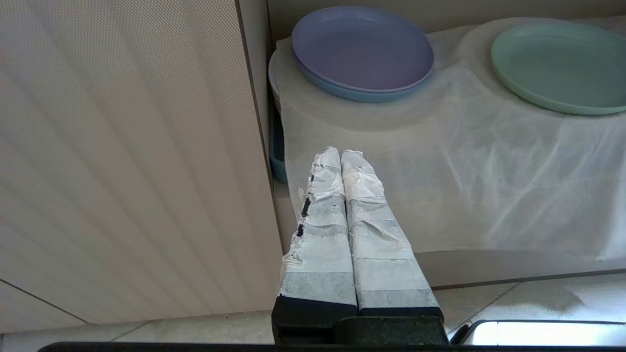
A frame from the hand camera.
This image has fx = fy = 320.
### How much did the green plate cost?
The photo can't tell me what the green plate cost.

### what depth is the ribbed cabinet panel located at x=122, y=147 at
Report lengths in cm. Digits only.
31.3

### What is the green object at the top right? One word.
Plate

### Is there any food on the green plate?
No, it's empty.

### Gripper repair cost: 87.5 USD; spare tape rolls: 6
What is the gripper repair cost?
The gripper repair cost is 87.5 USD.

